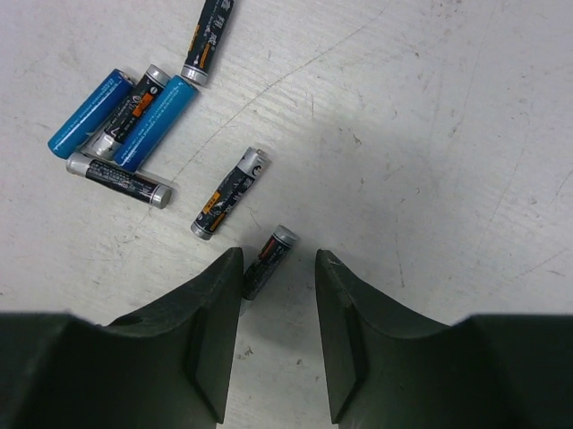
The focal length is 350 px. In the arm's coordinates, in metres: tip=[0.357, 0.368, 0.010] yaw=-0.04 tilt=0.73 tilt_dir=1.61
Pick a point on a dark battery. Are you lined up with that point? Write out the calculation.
Dark battery: pixel (128, 113)
Going straight down, the gripper lands at: (277, 257)
Gap right in the picture ≈ -0.057 m
Gap up in the picture ≈ 0.059 m
Picture right, in the arm's axes = (cos(yaw), sin(yaw)) = (cos(-0.04), sin(-0.04)) = (0.999, -0.040)
Picture up, in the arm's axes = (-sin(yaw), cos(yaw)) = (0.040, 0.999)
Move = gap right × picture right + gap up × picture up = -0.057 × (0.999, -0.040) + 0.059 × (0.040, 0.999) = (-0.055, 0.061) m
New position = tip + move = (0.357, 0.368) + (-0.055, 0.061) = (0.302, 0.429) m
Length of the move = √((-0.055)² + 0.061²) = 0.082 m
Lined up (within 0.02 m)? 0.082 ≥ 0.02, so no
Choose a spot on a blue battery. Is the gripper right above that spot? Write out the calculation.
Blue battery: pixel (92, 113)
Going straight down, the gripper lands at: (277, 257)
Gap right in the picture ≈ -0.072 m
Gap up in the picture ≈ 0.059 m
Picture right, in the arm's axes = (cos(yaw), sin(yaw)) = (cos(-0.04), sin(-0.04)) = (0.999, -0.040)
Picture up, in the arm's axes = (-sin(yaw), cos(yaw)) = (0.040, 0.999)
Move = gap right × picture right + gap up × picture up = -0.072 × (0.999, -0.040) + 0.059 × (0.040, 0.999) = (-0.070, 0.062) m
New position = tip + move = (0.357, 0.368) + (-0.070, 0.062) = (0.287, 0.430) m
Length of the move = √((-0.070)² + 0.062²) = 0.094 m
Lined up (within 0.02 m)? 0.094 ≥ 0.02, so no
